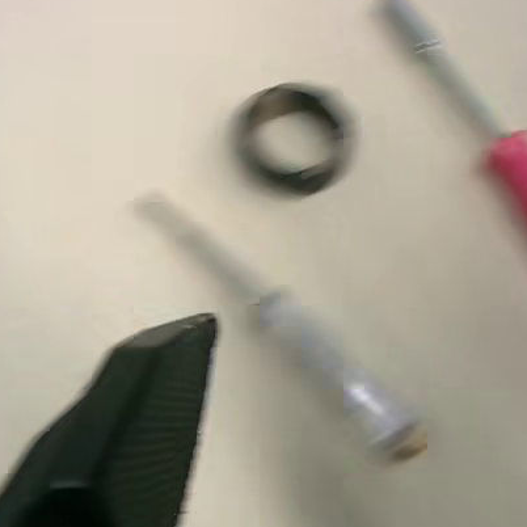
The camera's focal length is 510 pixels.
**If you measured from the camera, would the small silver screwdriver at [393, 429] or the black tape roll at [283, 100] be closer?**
The small silver screwdriver sits closer.

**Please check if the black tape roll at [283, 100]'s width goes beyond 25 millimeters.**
Yes.

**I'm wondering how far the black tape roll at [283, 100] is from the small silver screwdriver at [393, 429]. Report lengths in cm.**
Roughly 12.7 centimeters.

